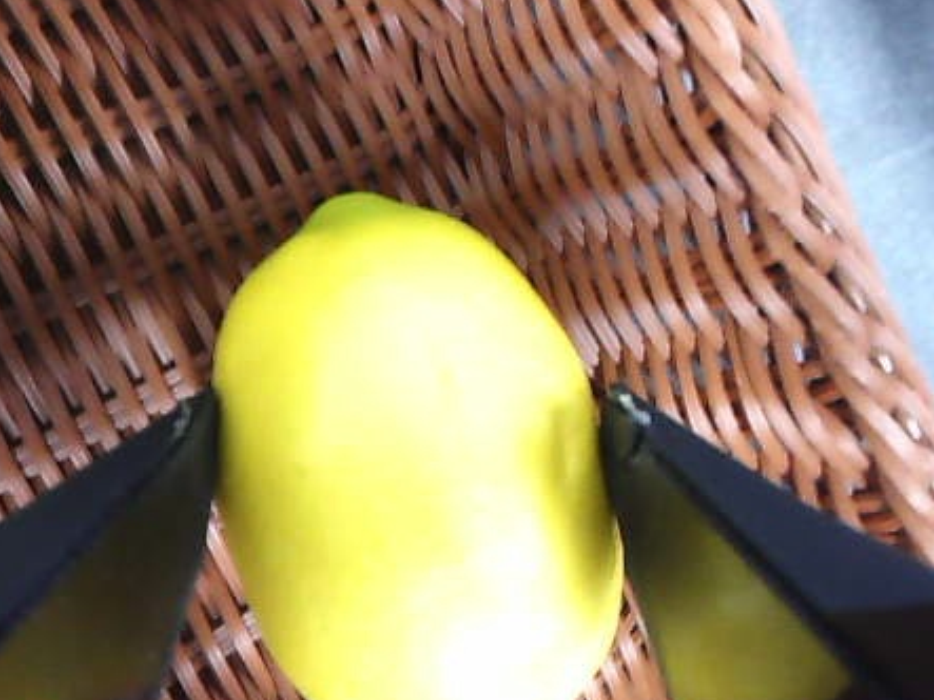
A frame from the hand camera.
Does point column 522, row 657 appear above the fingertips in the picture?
No.

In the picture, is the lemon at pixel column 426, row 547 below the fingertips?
Yes.

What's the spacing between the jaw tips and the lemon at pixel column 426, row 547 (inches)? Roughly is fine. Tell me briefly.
1 inch away.

